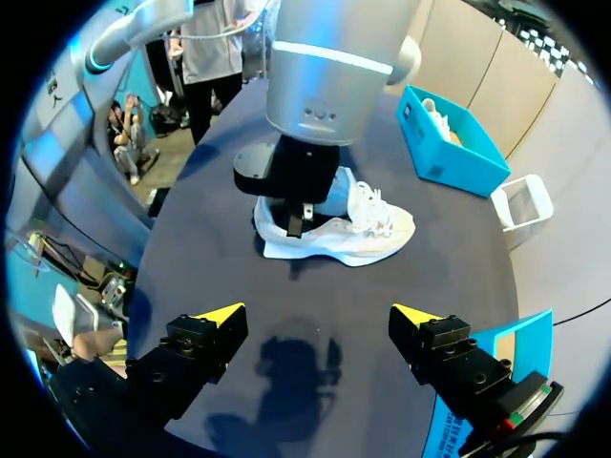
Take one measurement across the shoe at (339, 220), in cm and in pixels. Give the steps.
Physical size ≈ 22.5 cm
Opposite edges: (264, 249), (387, 203)
Apparent size = √((387 - 264)² + (249 - 203)²) = 131 px
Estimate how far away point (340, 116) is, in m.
0.127
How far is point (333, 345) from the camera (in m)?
0.294
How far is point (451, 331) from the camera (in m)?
0.067
